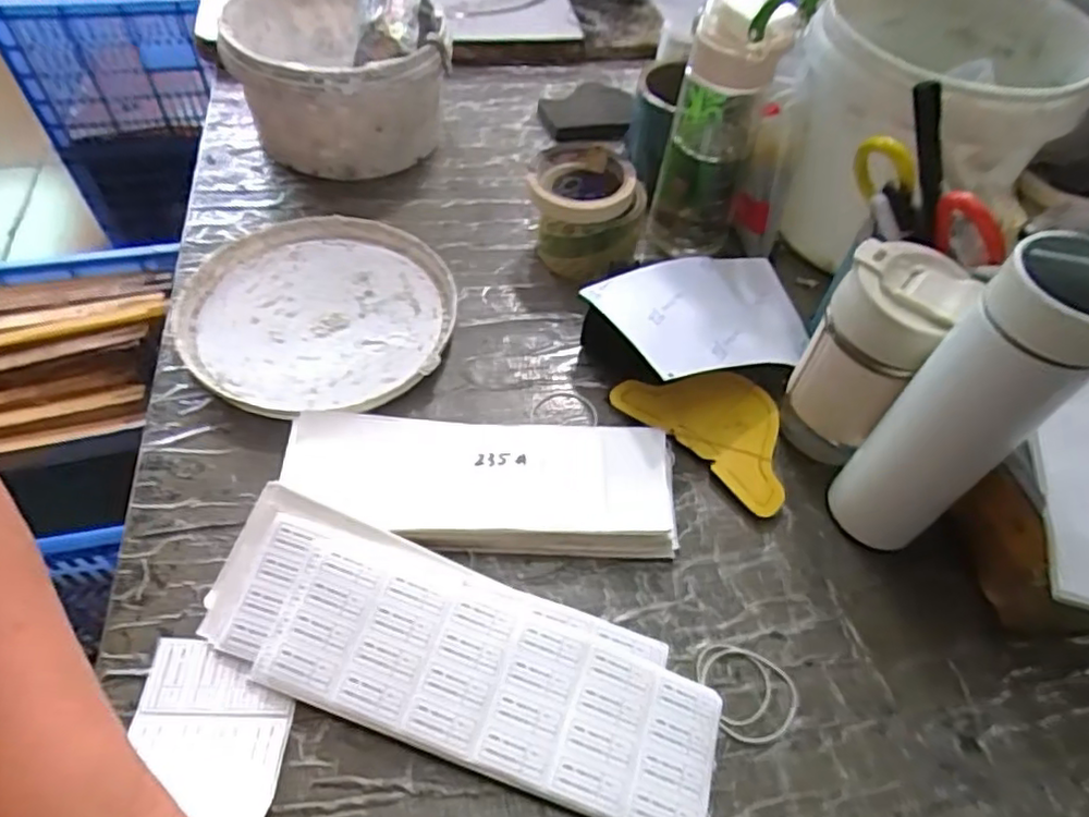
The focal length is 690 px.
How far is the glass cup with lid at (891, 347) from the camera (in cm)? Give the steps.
Edge pixels: (937, 250), (788, 440)
Actual size ≈ 16.7 cm
Size in the image = √((937 - 788)² + (440 - 250)²) = 241 px
Depth = focal length · actual size / size in the image = 690 · 16.7 / 241 = 47.8 cm
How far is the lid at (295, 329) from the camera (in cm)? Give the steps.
Edge pixels: (170, 316), (457, 316)
Actual size ≈ 23.6 cm
Size in the image = 457 - 170 = 287 px
Depth = focal length · actual size / size in the image = 690 · 23.6 / 287 = 56.7 cm
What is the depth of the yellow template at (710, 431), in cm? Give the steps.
Edge pixels: (618, 383), (781, 509)
Actual size ≈ 15.7 cm
Size in the image = √((781 - 618)² + (509 - 383)²) = 206 px
Depth = focal length · actual size / size in the image = 690 · 15.7 / 206 = 52.6 cm
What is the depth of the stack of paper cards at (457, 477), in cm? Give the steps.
Edge pixels: (280, 477), (672, 496)
Actual size ≈ 26.9 cm
Size in the image = √((672 - 280)² + (496 - 477)²) = 392 px
Depth = focal length · actual size / size in the image = 690 · 26.9 / 392 = 47.3 cm
